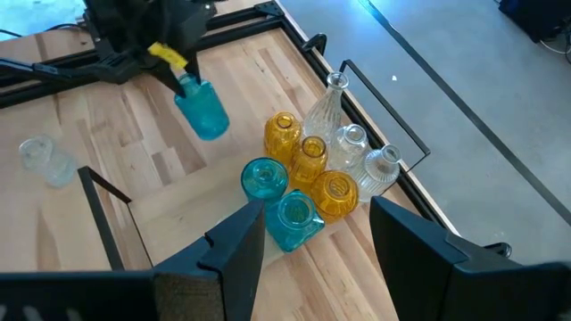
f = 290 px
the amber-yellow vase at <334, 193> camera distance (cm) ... 40.7
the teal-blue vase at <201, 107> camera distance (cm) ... 44.8
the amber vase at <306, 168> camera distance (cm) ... 43.3
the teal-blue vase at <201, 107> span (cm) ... 11.4
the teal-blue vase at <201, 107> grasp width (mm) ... 61
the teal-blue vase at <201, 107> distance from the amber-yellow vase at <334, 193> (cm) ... 24.1
